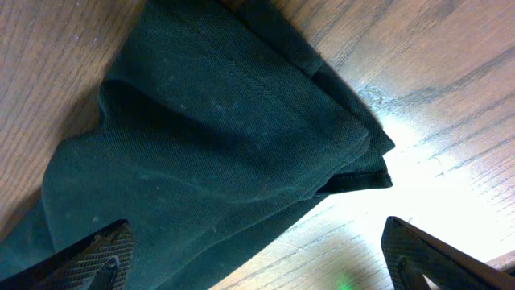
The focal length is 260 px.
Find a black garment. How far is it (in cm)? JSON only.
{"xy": [238, 134], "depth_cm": 14.1}
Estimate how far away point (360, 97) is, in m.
0.141
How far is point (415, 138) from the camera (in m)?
0.151
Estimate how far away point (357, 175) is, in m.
0.147
